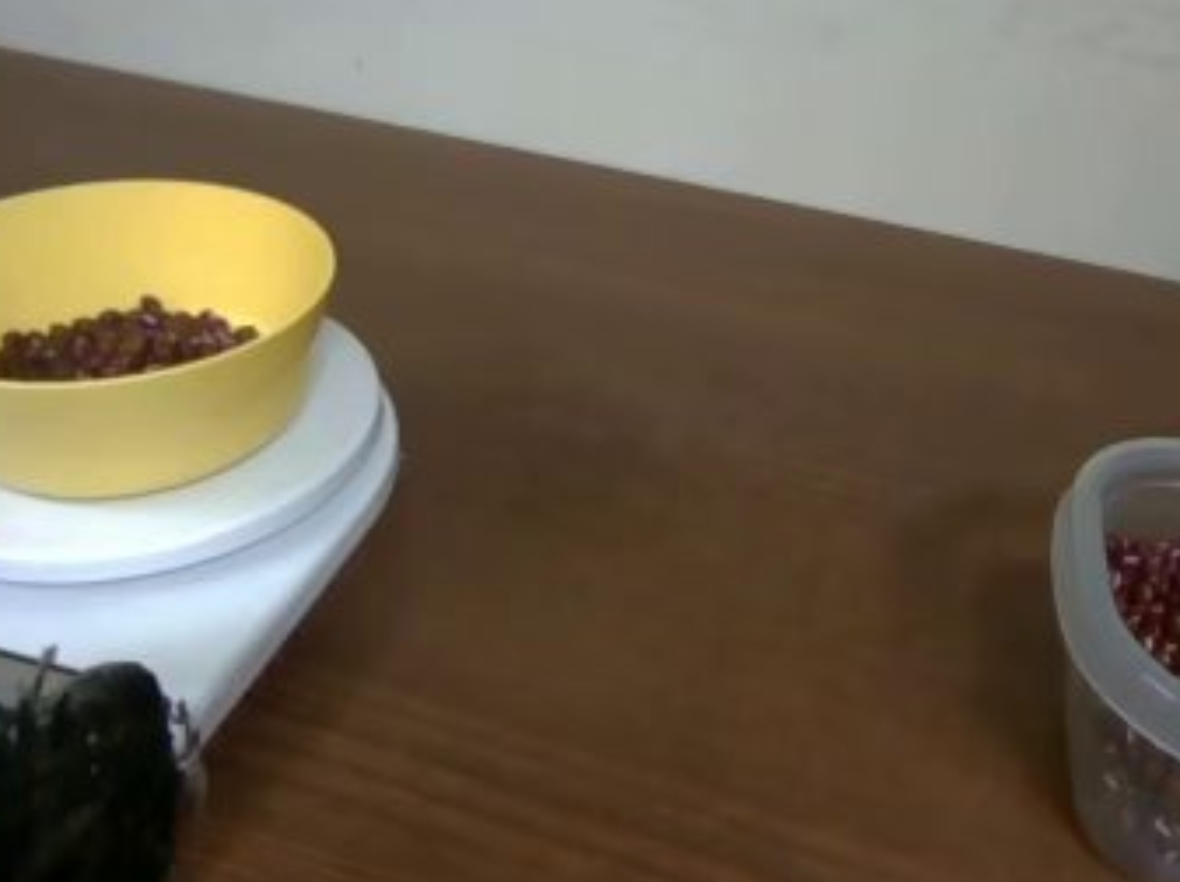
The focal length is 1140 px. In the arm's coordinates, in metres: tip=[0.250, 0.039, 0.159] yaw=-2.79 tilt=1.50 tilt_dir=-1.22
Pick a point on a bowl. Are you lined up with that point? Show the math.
Bowl: pixel (54, 253)
Spot straight below the gripper: below the picture
Gap right in the picture ≈ -0.204 m
Gap up in the picture ≈ 0.253 m
Picture right, in the arm's axes = (cos(yaw), sin(yaw)) = (cos(-2.79), sin(-2.79)) = (-0.939, -0.344)
Picture up, in the arm's axes = (-sin(yaw), cos(yaw)) = (0.344, -0.939)
Move = gap right · picture right + gap up · picture up = -0.204 · (-0.939, -0.344) + 0.253 · (0.344, -0.939) = (0.279, -0.167) m
Goal = tip + move = (0.250, 0.039) + (0.279, -0.167) = (0.529, -0.128) m
Length of the move = √(0.279² + (-0.167)²) = 0.325 m
Lined up (within 0.02 m)? 0.325 ≥ 0.02, so no
